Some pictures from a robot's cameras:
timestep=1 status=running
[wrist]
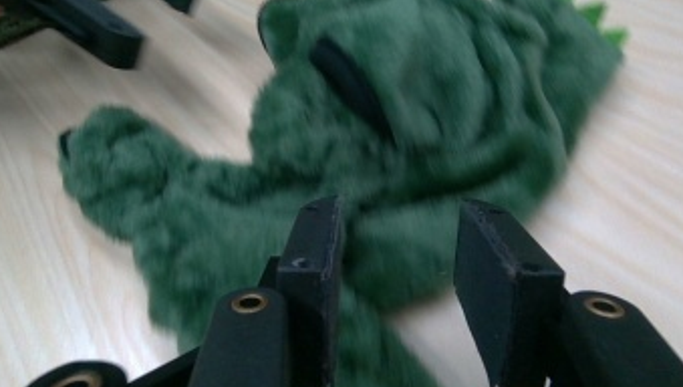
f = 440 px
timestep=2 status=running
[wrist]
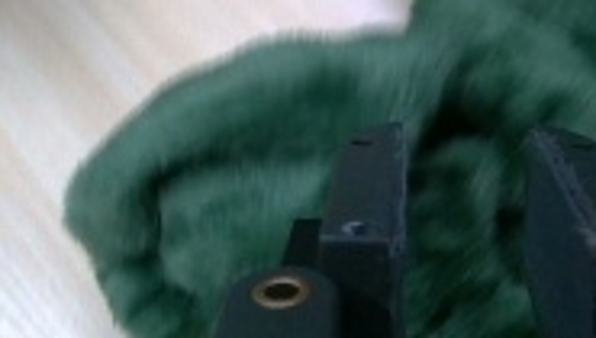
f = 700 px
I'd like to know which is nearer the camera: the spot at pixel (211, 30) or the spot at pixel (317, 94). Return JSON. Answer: {"answer": "spot at pixel (317, 94)"}
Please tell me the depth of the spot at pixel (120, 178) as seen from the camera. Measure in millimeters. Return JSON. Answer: {"answer_mm": 147}
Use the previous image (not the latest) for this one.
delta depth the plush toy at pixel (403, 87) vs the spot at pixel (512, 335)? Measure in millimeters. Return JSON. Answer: {"answer_mm": 91}
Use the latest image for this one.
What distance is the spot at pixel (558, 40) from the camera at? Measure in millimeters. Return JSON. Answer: {"answer_mm": 149}
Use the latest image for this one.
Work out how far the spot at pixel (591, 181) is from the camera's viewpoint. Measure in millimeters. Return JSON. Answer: {"answer_mm": 81}
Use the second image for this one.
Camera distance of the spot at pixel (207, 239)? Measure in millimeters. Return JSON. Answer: {"answer_mm": 142}
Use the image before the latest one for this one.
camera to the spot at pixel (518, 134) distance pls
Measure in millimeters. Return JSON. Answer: {"answer_mm": 175}
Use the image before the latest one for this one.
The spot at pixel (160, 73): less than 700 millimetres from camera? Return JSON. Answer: {"answer": true}
